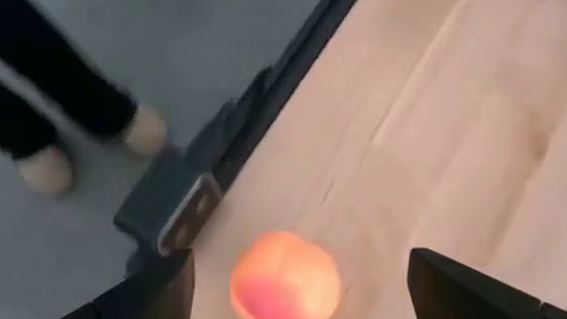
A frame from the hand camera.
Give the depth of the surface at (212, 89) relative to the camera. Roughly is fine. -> 1.18 m
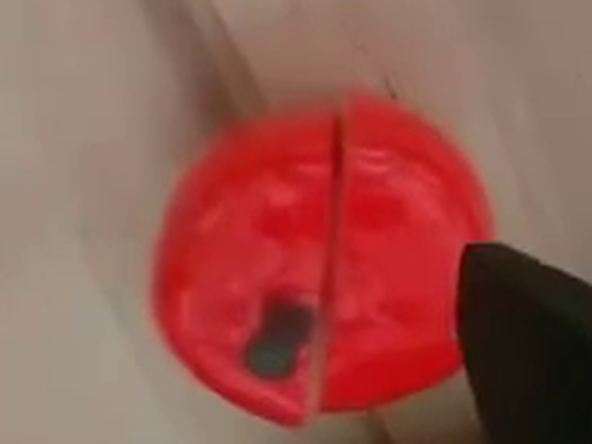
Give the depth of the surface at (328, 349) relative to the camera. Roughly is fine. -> 0.17 m
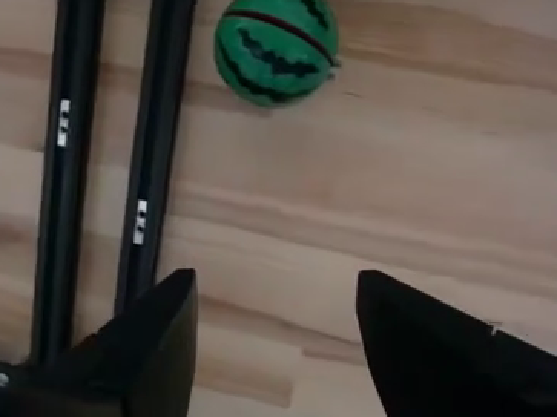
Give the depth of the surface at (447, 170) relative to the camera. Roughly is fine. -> 0.29 m
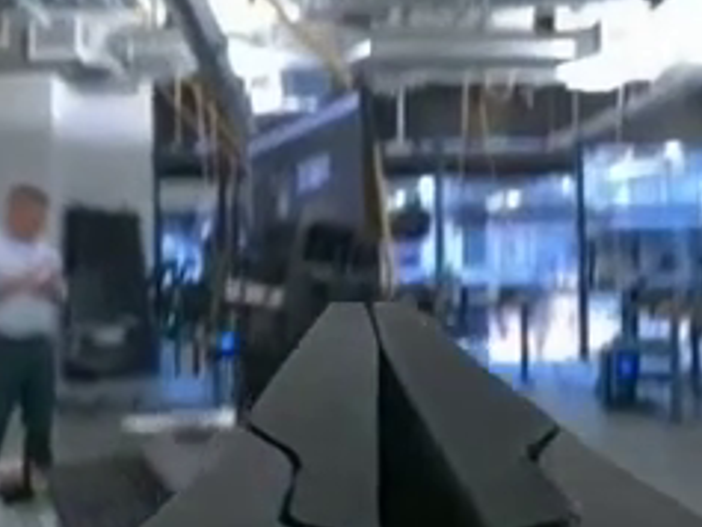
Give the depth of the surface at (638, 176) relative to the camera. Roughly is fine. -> 5.45 m
